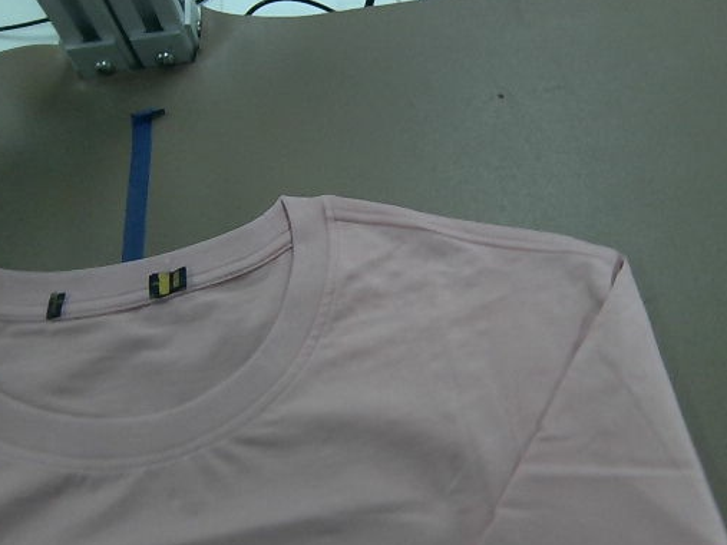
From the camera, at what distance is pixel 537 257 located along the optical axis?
29.4cm

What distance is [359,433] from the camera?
0.268 m

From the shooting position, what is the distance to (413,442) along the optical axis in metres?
0.264

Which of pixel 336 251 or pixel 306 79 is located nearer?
pixel 336 251

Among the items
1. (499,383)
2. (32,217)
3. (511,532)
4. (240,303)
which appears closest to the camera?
(511,532)

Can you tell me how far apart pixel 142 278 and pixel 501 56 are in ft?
0.706

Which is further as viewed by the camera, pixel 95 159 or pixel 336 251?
pixel 95 159

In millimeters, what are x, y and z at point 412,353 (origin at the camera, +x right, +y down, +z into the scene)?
(21, 34, 280)

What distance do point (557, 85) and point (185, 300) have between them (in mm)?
213

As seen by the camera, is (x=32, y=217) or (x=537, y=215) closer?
(x=537, y=215)

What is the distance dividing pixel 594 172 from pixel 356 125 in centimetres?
12.0

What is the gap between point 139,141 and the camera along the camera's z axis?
345 millimetres

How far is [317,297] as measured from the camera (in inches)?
11.66

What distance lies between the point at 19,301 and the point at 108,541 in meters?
0.117

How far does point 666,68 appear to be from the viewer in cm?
33.5

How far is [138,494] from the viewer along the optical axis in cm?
26.6

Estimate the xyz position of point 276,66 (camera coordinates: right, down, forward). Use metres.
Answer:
(-0.048, -0.112, 0.359)

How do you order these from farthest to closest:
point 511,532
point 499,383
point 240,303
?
point 240,303, point 499,383, point 511,532

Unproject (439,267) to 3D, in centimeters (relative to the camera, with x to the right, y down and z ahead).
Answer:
(3.4, -0.2, 29.7)

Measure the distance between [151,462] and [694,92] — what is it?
1.009 ft

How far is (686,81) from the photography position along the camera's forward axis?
0.330 metres

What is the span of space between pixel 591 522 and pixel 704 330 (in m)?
0.094

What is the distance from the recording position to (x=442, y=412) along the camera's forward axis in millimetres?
268
